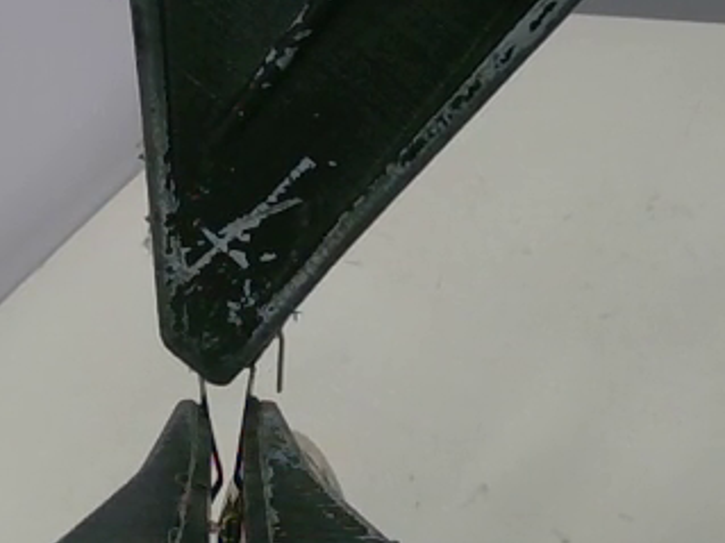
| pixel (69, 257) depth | 75 cm |
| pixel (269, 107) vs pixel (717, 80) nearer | pixel (269, 107) |
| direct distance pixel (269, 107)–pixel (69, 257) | 67 cm |
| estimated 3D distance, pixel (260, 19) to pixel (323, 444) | 42 cm |
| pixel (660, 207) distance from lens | 57 cm |
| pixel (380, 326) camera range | 57 cm |
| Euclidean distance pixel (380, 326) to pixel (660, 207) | 18 cm |
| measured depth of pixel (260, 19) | 12 cm |
